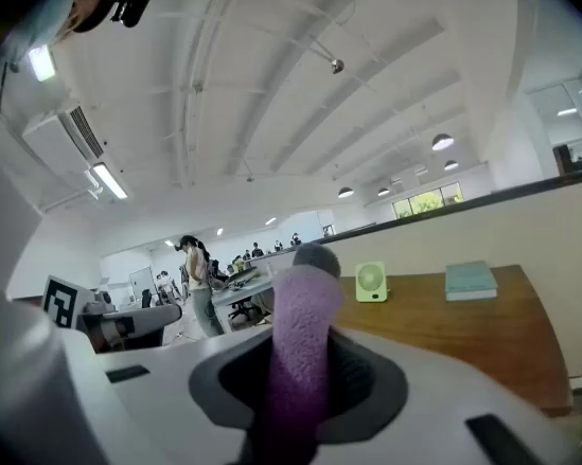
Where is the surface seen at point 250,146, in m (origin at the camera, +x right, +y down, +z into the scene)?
(-0.971, -2.044, 3.568)

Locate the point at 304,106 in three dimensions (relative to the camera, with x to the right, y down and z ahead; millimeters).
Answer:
(238, -2593, 2838)

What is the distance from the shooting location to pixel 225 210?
4.289m

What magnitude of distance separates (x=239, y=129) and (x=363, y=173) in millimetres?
4511

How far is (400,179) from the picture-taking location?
16.956ft

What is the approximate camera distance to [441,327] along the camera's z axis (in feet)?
0.860

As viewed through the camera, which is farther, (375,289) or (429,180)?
(429,180)

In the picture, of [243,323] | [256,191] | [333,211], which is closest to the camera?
[243,323]

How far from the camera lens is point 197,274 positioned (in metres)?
1.601

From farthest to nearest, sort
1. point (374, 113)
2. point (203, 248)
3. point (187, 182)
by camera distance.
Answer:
1. point (187, 182)
2. point (374, 113)
3. point (203, 248)

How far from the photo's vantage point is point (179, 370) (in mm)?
43

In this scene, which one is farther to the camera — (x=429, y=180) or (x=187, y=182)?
(x=429, y=180)

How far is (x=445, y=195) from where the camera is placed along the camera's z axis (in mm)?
3918

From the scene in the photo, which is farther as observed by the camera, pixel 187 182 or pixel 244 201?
pixel 244 201

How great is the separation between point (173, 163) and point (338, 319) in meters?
4.245

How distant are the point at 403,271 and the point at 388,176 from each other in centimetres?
632.4

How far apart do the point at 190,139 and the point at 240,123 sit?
0.997 m

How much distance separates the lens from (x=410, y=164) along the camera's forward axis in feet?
15.542

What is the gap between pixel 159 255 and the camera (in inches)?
171.14

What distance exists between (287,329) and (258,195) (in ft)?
15.917

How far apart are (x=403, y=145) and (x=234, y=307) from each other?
632.9 centimetres

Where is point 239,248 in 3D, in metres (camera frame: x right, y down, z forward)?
(-1.736, 0.516, 5.211)

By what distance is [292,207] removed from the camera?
16.495 feet
